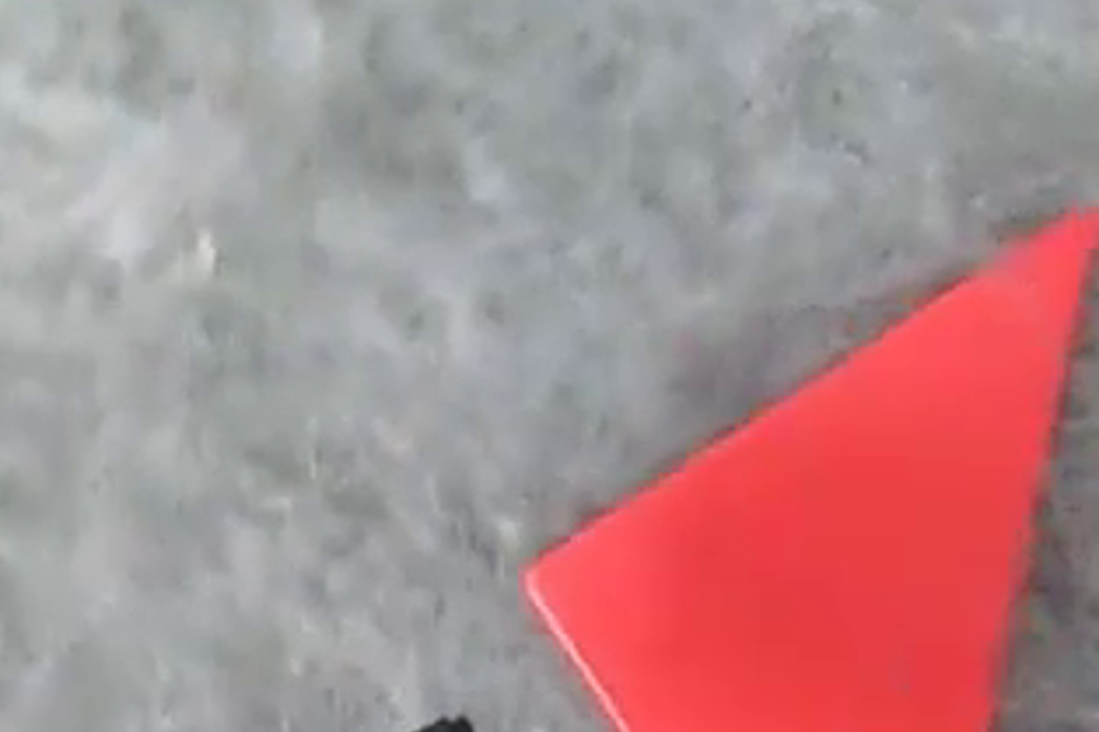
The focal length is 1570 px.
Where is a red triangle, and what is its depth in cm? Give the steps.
Location: (789, 618)
Endpoints: (530, 572), (995, 673)
Apparent size = √((995 - 530)² + (673 - 572)²) = 476 px
Physical size ≈ 4.8 cm
Depth = focal length × physical size / apparent size = 1570 × 4.8 / 476 = 15.8 cm
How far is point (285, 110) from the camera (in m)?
0.16
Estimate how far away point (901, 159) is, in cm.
16.3
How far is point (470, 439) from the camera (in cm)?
16.5
